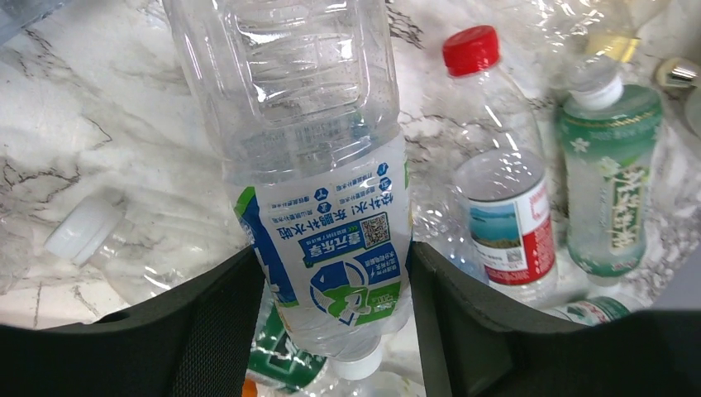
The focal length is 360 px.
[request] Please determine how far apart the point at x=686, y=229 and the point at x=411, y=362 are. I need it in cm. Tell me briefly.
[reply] The straight-line distance between the point at x=686, y=229 and the point at x=411, y=362 is 42.5 centimetres.
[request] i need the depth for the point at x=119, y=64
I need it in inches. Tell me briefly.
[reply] The range from the camera to the point at x=119, y=64 is 7.0 inches.
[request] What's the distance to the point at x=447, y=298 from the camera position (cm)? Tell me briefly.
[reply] In camera coordinates, the point at x=447, y=298 has a depth of 8.7 centimetres.
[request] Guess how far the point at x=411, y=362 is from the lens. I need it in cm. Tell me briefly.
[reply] The point at x=411, y=362 appears at a camera distance of 36.7 centimetres.
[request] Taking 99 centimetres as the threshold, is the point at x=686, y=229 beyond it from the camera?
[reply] No
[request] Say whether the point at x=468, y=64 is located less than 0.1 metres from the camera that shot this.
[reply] No
